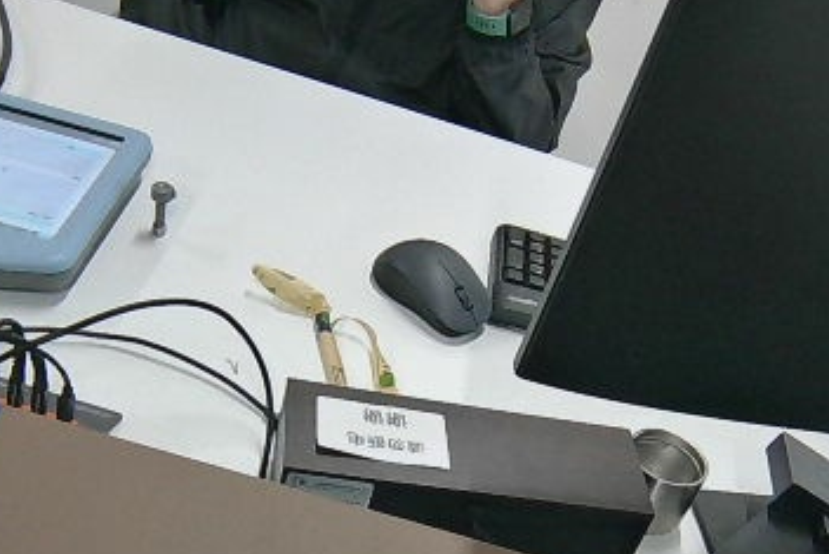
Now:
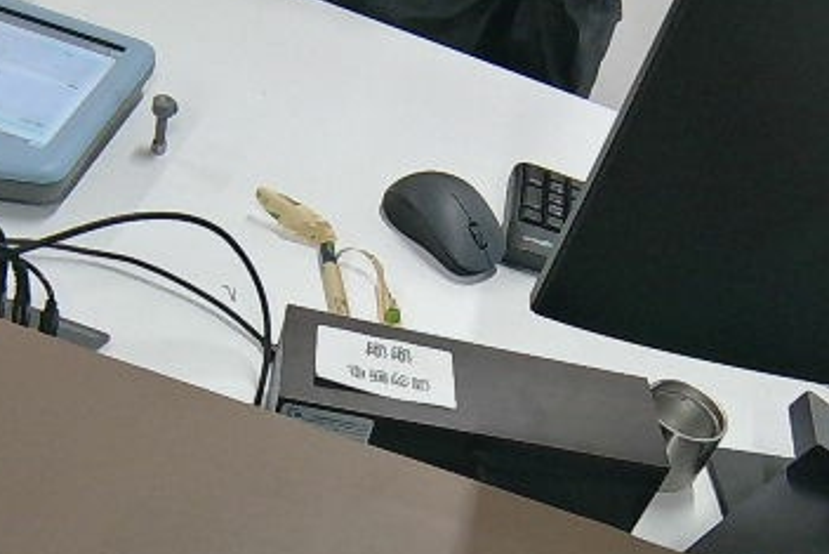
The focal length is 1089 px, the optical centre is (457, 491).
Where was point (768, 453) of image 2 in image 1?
[750, 492]
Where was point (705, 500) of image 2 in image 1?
[691, 541]
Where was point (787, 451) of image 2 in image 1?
[767, 490]
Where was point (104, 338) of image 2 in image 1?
[117, 417]
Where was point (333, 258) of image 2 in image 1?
[328, 327]
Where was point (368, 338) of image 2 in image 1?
[365, 405]
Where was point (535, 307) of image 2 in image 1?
[520, 371]
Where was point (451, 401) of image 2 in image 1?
[445, 462]
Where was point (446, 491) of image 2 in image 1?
[444, 549]
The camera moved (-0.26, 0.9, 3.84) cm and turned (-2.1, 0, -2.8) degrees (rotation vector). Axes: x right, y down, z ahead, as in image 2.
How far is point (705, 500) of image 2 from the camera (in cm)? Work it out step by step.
Same point in image 1: (691, 541)
Lens distortion: small
With the camera's turn undone = (691, 541) rotated by (2.1, 0, 2.8) degrees = (689, 512)
Parallax in x = 689 − 705 = -16 px
Pixels from centre = 689 − 457 = 232 px
Depth = (focal length × move right − pixels from centre × move ahead) ÷ parallax = (1089 × (-0.26) − 232 × 3.84) ÷ (-16) = (-283.14 − 890.88) ÷ (-16) = -1174.02 ÷ (-16) = 73.4 cm
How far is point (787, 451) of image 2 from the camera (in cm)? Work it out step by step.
Same point in image 1: (767, 490)
Lens distortion: small
With the camera's turn undone = (767, 490) rotated by (2.1, 0, 2.8) degrees = (768, 465)
Parallax in x = 768 − 787 = -19 px
Pixels from centre = 768 − 457 = 311 px
Depth = (focal length × move right − pixels from centre × move ahead) ÷ parallax = (1089 × (-0.26) − 311 × 3.84) ÷ (-19) = (-283.14 − 1194.24) ÷ (-19) = -1477.38 ÷ (-19) = 77.8 cm
